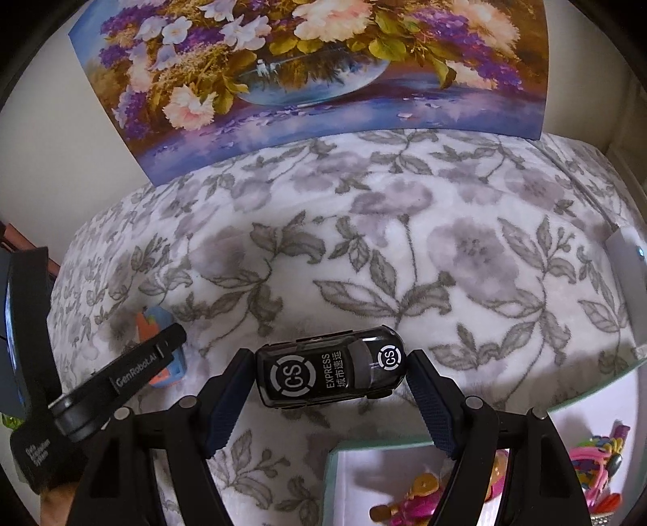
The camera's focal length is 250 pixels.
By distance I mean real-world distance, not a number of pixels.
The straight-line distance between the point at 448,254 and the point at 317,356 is 0.123 m.
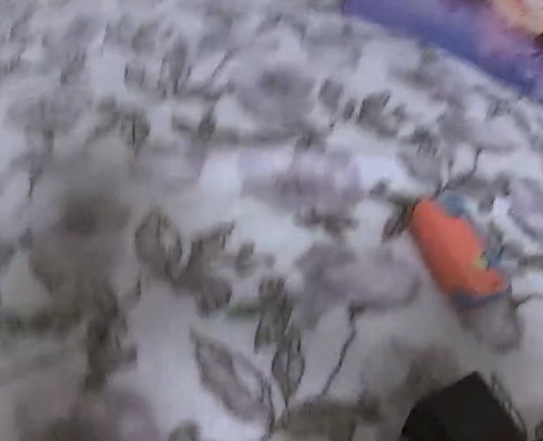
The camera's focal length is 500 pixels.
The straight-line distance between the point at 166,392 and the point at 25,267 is 0.116 m.
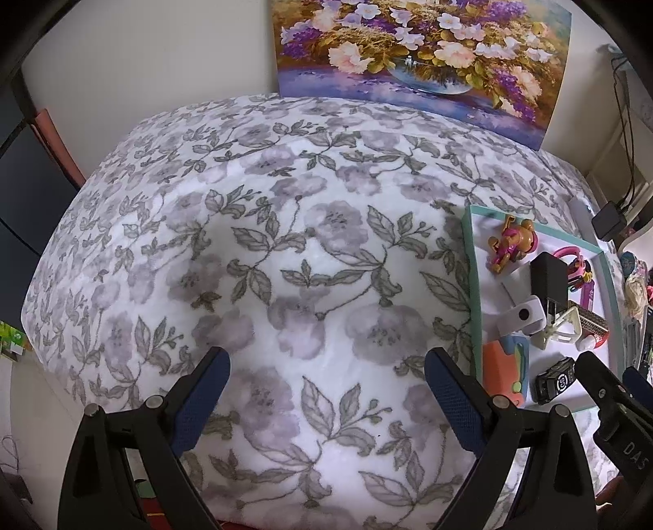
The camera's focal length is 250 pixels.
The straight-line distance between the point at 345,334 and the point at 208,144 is 0.405 m.
